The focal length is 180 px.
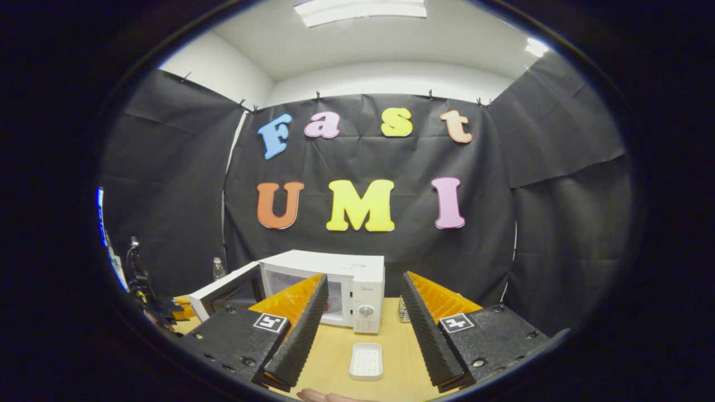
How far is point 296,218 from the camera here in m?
0.94

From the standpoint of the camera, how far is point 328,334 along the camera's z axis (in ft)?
1.36

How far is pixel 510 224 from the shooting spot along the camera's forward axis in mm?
798

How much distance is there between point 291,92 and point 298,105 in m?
0.95

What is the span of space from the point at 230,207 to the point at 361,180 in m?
0.86

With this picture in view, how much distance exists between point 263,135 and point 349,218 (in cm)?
87.8

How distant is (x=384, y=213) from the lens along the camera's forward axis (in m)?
0.92

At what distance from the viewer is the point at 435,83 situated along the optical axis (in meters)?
1.31

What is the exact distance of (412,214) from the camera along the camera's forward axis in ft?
2.95

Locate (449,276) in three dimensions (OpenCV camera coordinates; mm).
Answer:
(503, 446, 830)

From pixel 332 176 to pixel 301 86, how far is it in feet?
5.28

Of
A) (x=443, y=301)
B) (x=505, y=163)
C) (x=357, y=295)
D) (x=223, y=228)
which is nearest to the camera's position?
(x=443, y=301)

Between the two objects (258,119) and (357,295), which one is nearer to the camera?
(357,295)

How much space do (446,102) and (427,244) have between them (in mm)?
1101

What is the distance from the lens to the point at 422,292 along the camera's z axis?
110 mm

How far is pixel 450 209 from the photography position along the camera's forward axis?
0.87 metres

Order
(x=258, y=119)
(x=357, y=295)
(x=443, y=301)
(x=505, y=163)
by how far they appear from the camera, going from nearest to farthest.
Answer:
(x=443, y=301) < (x=357, y=295) < (x=505, y=163) < (x=258, y=119)

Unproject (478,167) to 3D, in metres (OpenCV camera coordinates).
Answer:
(0.716, -0.257, 0.877)

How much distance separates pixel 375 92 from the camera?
40.77 inches

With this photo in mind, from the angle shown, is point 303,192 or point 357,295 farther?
point 303,192

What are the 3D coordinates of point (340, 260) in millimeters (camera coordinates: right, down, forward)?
(-68, 229, 628)

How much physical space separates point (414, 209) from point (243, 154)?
1179 millimetres

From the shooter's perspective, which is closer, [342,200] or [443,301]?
[443,301]
